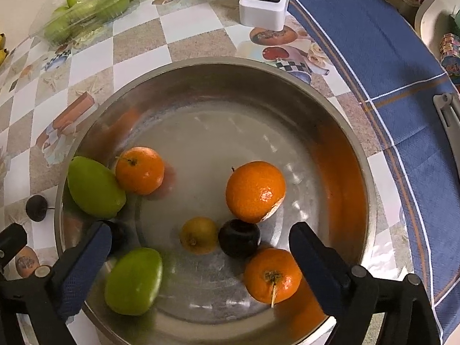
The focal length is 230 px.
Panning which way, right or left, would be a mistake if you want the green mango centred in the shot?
Right
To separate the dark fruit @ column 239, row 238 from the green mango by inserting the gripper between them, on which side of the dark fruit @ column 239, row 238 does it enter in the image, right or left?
Left
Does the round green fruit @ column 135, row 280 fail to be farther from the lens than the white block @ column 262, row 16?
Yes
